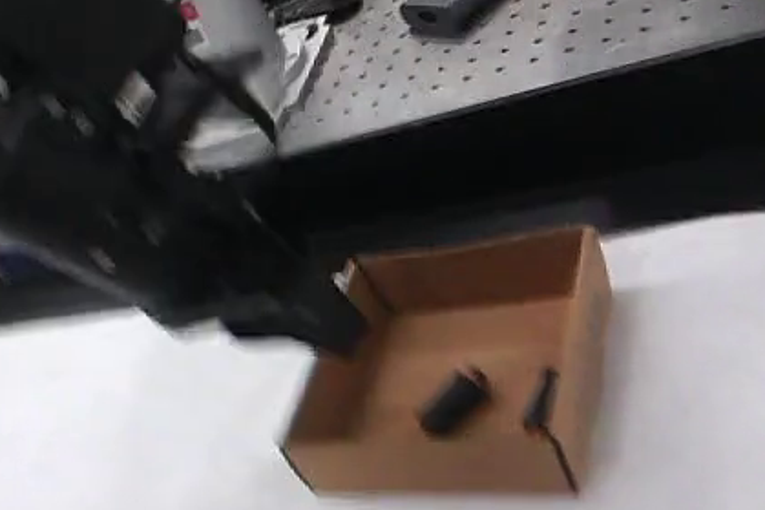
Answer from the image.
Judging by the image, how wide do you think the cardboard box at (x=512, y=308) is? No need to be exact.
6 inches.
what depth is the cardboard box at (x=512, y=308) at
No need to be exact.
21 inches.
